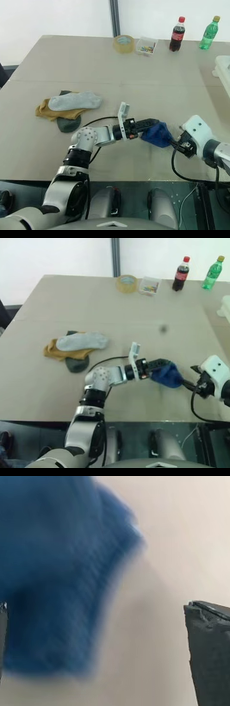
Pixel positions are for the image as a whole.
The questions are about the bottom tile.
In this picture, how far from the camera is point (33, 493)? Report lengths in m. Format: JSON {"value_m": 0.096}
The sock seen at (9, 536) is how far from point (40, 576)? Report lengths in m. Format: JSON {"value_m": 0.016}
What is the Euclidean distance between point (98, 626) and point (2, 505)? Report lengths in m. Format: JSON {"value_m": 0.057}
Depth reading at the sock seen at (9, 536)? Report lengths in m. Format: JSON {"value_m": 0.096}
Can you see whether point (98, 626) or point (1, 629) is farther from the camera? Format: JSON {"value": "point (98, 626)"}
